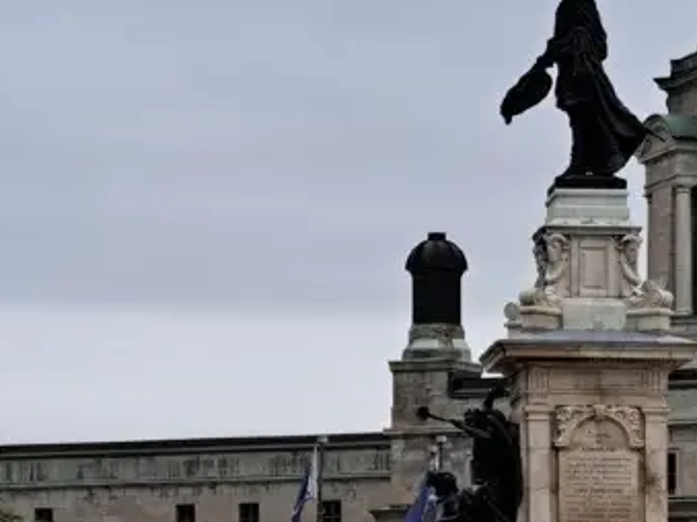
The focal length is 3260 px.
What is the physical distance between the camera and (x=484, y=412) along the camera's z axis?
146ft

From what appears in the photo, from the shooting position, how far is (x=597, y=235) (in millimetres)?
45069

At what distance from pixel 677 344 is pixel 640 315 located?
87 cm

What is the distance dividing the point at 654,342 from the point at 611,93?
4306mm

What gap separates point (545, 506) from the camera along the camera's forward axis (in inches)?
1724

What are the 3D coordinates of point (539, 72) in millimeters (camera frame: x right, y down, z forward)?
(2757, -2716, 47021)

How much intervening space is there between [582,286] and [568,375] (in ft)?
4.96

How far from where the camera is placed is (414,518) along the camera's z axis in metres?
54.1

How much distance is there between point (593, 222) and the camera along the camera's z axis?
1783 inches

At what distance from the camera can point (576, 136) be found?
46264mm

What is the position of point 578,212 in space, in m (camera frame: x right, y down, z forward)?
(3.22, -0.68, 45.47)

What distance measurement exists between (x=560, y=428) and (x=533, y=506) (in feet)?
3.68

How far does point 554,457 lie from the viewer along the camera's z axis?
144 feet

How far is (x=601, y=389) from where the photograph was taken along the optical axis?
1723 inches

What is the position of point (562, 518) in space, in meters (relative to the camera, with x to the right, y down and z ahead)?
(2.88, 3.48, 43.81)

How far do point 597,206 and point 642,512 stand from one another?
4.52 meters

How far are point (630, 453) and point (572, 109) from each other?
17.5 ft

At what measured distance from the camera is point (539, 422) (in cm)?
4369
